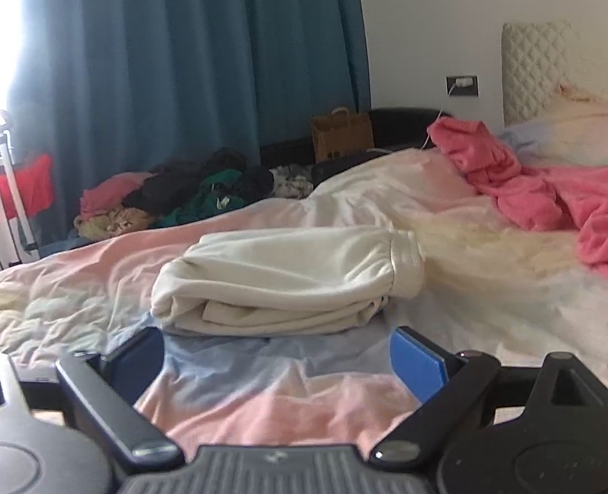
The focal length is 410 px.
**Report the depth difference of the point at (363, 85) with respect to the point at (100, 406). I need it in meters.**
1.97

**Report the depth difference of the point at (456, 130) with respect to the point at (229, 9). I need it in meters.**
-0.73

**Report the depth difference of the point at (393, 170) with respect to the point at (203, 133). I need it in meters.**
-0.88

